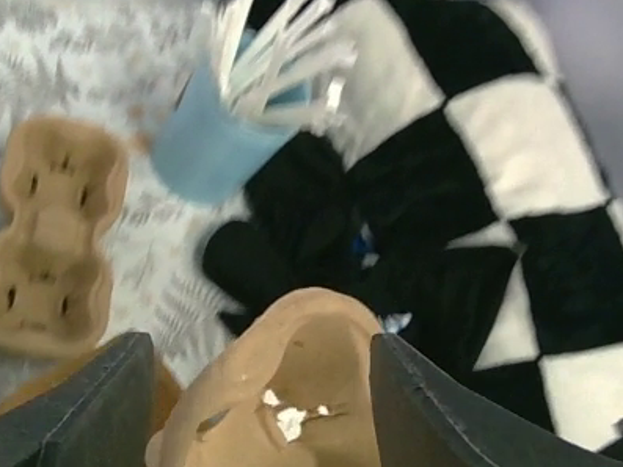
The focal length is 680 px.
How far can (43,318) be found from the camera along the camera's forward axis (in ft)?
1.835

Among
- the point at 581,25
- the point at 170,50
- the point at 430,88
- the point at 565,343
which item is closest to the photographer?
the point at 565,343

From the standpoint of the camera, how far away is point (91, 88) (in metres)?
0.704

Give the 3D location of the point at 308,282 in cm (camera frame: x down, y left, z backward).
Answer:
(5.0, 0.4, -67.2)

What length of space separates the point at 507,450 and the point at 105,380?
0.064m

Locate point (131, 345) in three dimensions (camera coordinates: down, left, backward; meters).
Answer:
(0.022, 0.036, -0.130)

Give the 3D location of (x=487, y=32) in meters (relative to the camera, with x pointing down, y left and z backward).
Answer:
(-0.222, -0.193, -0.762)

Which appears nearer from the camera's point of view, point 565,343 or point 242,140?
point 242,140

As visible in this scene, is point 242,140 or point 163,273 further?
point 163,273

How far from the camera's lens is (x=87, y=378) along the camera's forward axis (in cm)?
11.1

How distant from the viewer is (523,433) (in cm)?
9.0

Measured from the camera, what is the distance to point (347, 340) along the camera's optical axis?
231mm

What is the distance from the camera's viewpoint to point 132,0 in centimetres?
77.6

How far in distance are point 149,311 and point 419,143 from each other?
323mm

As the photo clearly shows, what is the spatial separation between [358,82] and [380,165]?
0.093m

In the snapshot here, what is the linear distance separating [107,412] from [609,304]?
669 mm

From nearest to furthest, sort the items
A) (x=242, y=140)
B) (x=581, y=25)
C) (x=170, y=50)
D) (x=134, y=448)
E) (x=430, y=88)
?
(x=134, y=448), (x=242, y=140), (x=430, y=88), (x=170, y=50), (x=581, y=25)

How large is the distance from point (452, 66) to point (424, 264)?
0.700 feet

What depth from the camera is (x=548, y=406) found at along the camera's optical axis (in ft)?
2.121

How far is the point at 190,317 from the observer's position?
26.12 inches

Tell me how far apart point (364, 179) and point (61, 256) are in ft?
1.106

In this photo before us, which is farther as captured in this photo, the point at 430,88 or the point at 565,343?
the point at 430,88

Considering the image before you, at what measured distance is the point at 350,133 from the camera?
0.757m
